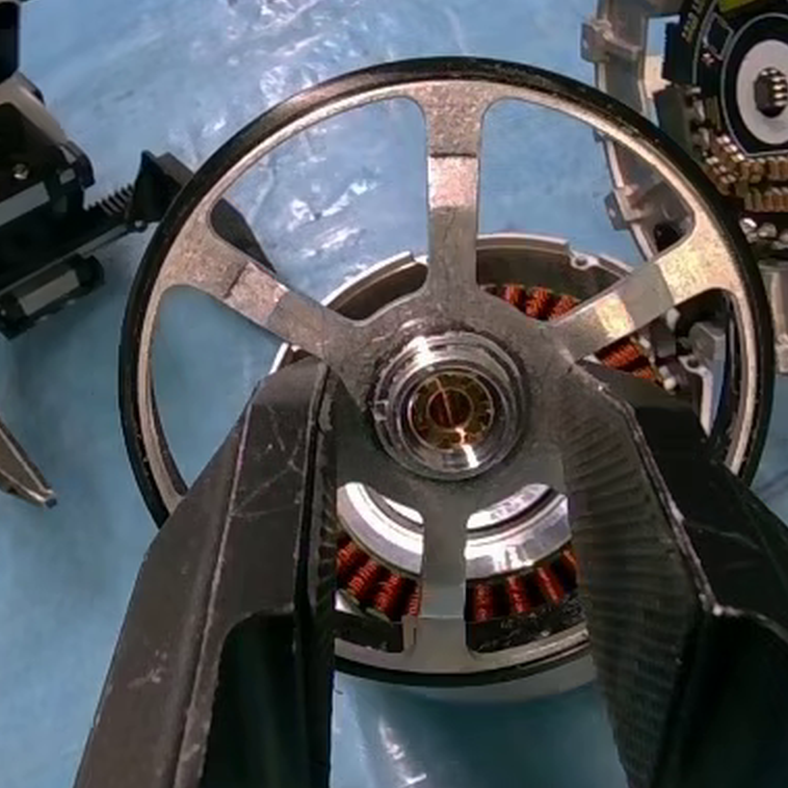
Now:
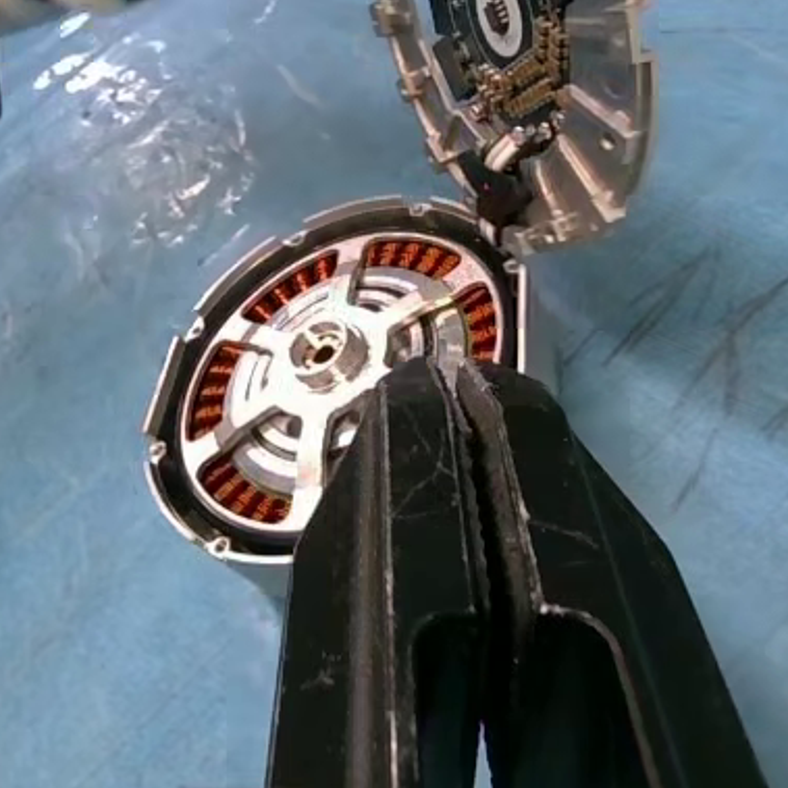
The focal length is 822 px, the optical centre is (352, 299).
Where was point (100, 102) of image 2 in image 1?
out of view
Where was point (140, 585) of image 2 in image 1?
hidden
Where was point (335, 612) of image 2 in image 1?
on the gripper
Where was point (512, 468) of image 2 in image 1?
on the gripper
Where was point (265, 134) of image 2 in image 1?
hidden
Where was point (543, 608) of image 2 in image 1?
on the gripper
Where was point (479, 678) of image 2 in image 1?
on the gripper
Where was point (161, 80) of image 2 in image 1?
out of view
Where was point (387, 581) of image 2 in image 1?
on the gripper
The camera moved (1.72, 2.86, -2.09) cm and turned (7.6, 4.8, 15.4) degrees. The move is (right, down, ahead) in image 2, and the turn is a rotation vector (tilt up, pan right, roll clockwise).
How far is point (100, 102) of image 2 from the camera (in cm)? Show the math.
In image 1: out of view, so can't triangulate
Estimated depth: about 42.0 cm
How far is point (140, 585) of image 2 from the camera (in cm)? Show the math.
In image 1: hidden, so can't triangulate
Estimated depth: about 20.6 cm
